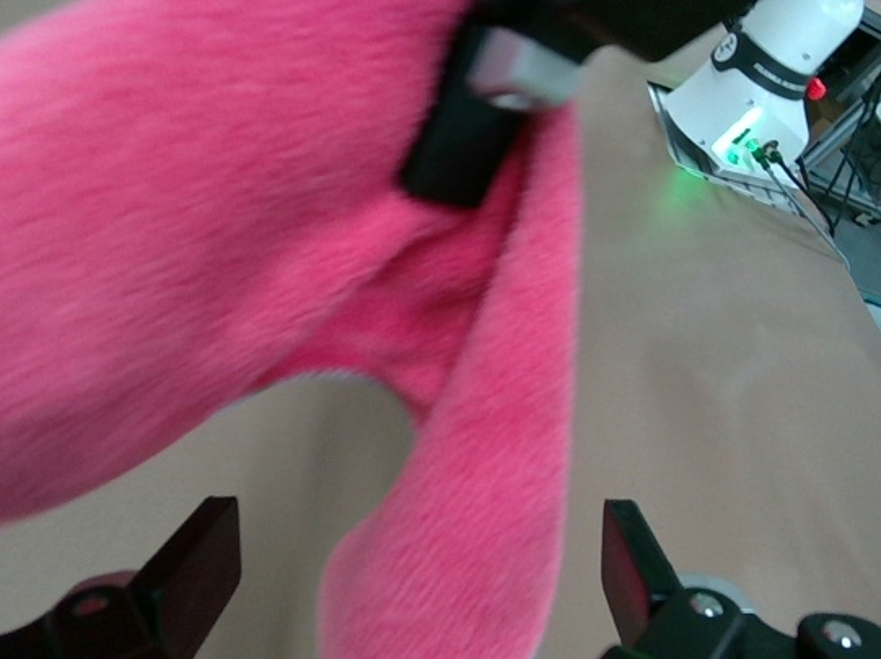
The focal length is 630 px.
Prompt: Work out how far the gripper fingertips are from the towel seen at (474, 531). Report lengths in cm. Number only.
Response: 1.7

